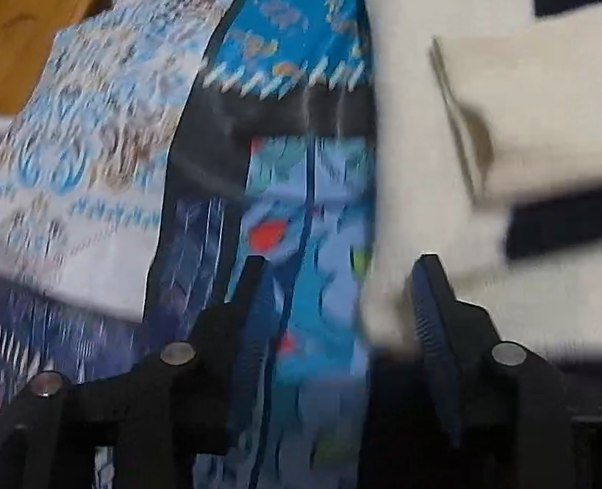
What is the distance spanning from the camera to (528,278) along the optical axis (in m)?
0.124

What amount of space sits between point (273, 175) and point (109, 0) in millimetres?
290

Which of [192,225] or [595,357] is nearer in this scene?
[595,357]

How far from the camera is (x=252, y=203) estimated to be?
201mm

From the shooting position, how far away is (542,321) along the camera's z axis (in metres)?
0.119

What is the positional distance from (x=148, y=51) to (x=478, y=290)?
19.8 centimetres

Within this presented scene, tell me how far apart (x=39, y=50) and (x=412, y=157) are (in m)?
0.332

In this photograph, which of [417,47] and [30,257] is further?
[30,257]

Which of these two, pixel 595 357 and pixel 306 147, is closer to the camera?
pixel 595 357

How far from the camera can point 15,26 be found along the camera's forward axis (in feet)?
1.053

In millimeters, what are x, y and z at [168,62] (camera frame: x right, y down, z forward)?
(-71, -91, 214)

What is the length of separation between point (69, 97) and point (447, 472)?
238 mm

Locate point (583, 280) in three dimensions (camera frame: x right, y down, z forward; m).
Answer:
(0.084, 0.015, 0.117)

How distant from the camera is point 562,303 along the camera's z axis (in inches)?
4.65

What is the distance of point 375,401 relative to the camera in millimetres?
138

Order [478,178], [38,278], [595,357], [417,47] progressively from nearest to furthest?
[595,357], [478,178], [417,47], [38,278]

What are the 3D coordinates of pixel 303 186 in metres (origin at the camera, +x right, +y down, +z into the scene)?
(0.001, -0.026, 0.200)

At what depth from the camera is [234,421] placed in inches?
3.12

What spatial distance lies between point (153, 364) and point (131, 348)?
0.381 ft

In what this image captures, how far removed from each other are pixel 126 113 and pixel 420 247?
0.508ft

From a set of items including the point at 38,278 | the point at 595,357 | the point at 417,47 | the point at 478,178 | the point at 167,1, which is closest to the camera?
the point at 595,357

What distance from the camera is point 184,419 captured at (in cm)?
7.6

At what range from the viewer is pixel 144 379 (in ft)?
0.260
